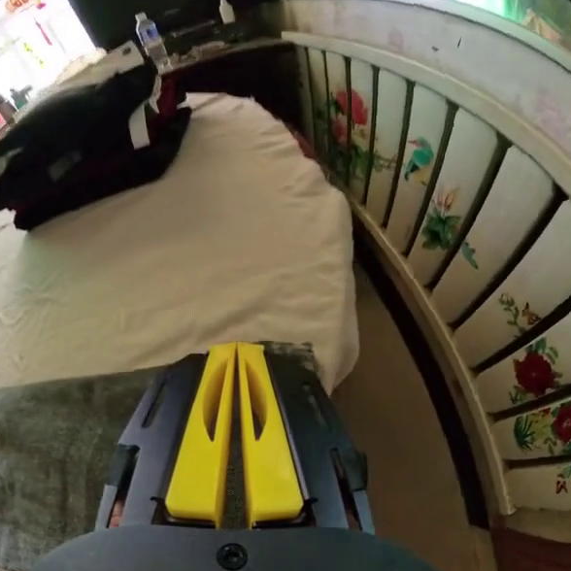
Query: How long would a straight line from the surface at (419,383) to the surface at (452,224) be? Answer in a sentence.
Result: I'd say 59.3 cm.
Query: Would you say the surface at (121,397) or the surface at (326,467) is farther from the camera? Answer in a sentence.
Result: It would be the surface at (121,397).
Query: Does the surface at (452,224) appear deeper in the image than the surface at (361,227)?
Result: No.
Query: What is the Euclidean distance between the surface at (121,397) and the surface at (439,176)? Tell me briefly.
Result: Straight line: 70.1 cm.
